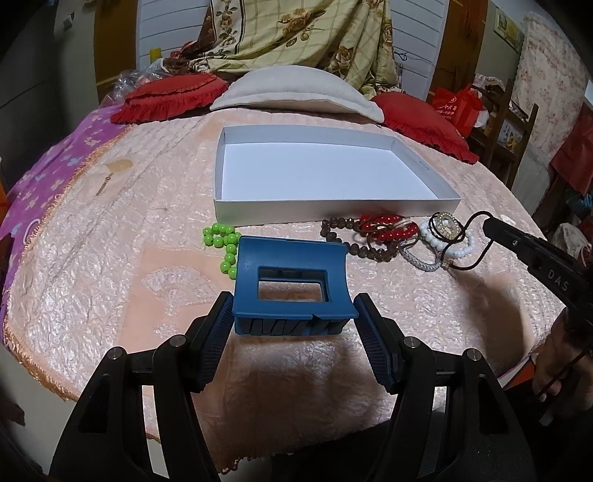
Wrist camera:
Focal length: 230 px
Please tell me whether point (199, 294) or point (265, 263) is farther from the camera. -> point (199, 294)
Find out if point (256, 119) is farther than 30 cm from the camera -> yes
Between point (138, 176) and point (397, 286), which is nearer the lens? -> point (397, 286)
